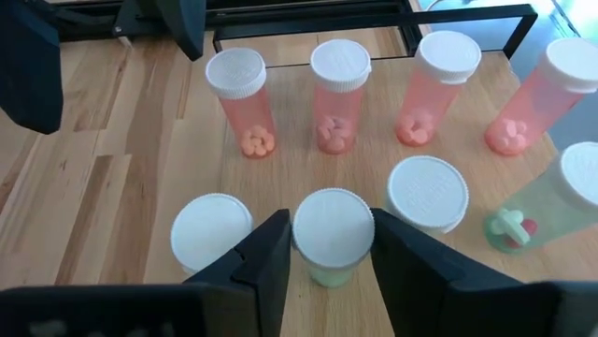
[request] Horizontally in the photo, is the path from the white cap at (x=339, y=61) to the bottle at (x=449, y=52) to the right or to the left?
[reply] right
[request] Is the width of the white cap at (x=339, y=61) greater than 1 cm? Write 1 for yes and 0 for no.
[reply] 1
